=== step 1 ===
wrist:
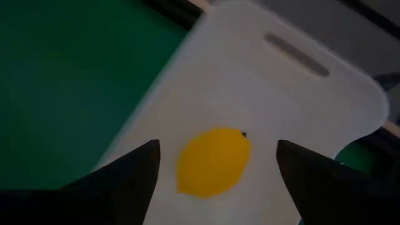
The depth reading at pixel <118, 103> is 8.1 in.
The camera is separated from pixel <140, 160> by 3.1 in.
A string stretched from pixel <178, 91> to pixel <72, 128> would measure 4.4 in.
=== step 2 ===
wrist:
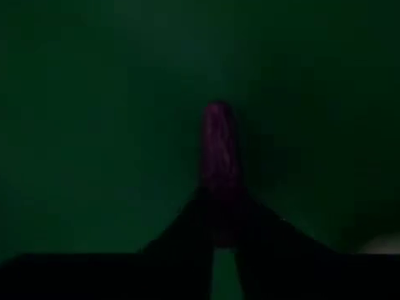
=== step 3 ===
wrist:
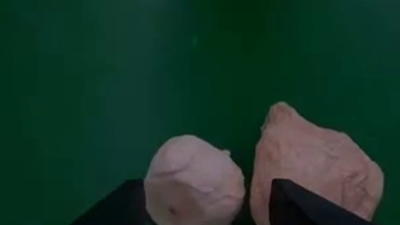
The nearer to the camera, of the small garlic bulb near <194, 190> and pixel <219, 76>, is the small garlic bulb near <194, 190>.
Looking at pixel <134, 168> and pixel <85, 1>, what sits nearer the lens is pixel <134, 168>.
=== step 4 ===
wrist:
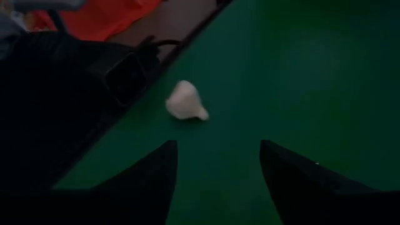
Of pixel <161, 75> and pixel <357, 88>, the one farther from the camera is pixel <161, 75>.
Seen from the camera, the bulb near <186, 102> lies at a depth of 7.1 in.
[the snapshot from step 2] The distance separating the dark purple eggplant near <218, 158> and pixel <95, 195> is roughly 3.1 in.
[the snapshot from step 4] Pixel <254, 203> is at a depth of 5.7 in.
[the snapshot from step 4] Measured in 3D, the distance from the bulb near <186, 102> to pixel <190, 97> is 0.2 in.
